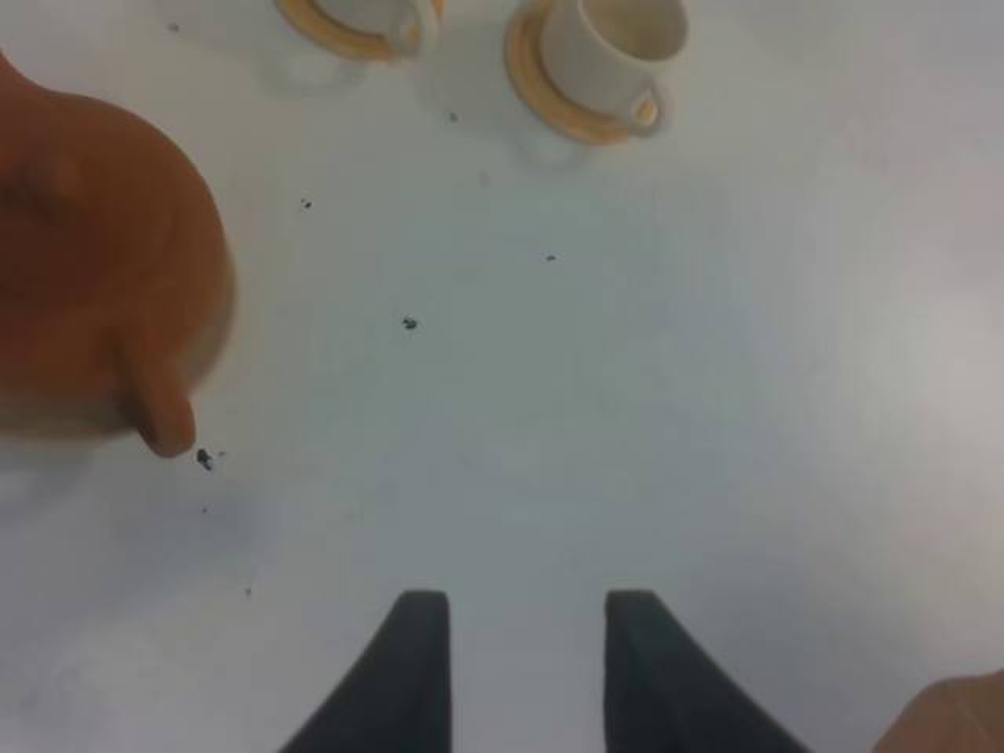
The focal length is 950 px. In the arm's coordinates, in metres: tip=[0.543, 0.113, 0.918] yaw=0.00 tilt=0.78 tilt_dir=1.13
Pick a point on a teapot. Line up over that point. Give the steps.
Teapot: at (94, 267)
Where the gripper would land: (280, 644)
Offset right in the picture ≈ -0.062 m
Offset up in the picture ≈ 0.093 m
Picture right, in the arm's axes = (cos(yaw), sin(yaw)) = (cos(0.00), sin(0.00)) = (1.000, 0.000)
Picture up, in the arm's axes = (-sin(yaw), cos(yaw)) = (0.000, 1.000)
Move = offset right × picture right + offset up × picture up = -0.062 × (1.000, 0.000) + 0.093 × (0.000, 1.000) = (-0.062, 0.093) m
Goal = tip + move = (0.543, 0.113) + (-0.062, 0.093) = (0.481, 0.206) m
Distance to move = √((-0.062)² + 0.093²) = 0.112 m
Already lined up (within 0.02 m)? 0.112 ≥ 0.02, so no
